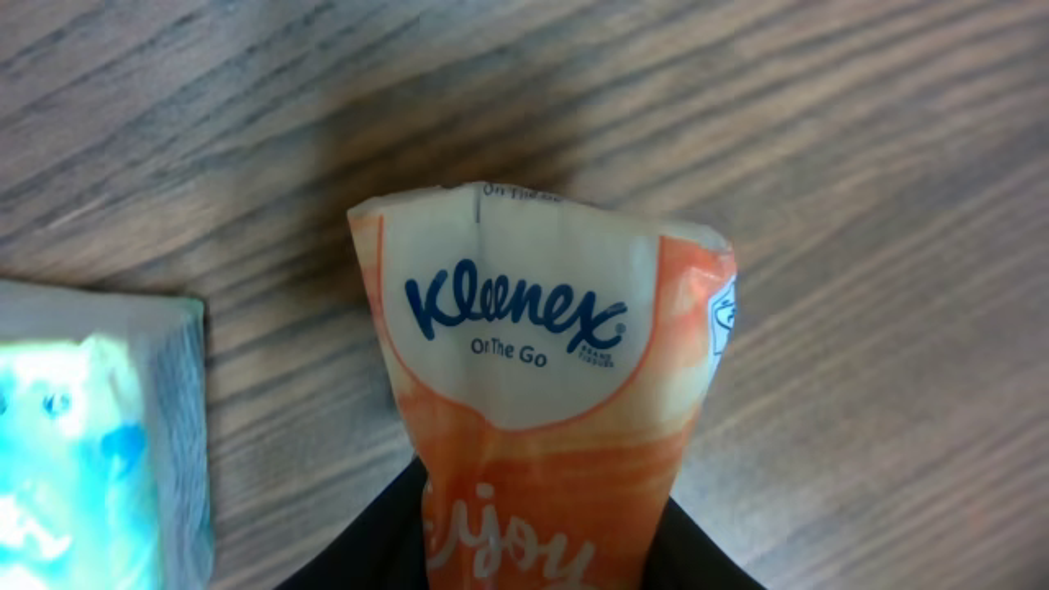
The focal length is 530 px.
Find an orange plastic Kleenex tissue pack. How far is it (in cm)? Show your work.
Location: (551, 302)
Opposite edges: (392, 386), (707, 386)
Apparent size = 707 - 392 = 315 px
Physical size ≈ 4.1 cm
Distance from the camera = focal length × physical size / apparent size = 530 × 4.1 / 315 = 6.9 cm
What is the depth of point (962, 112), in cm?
11.9
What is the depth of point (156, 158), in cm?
9.4
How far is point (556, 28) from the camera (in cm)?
9.8
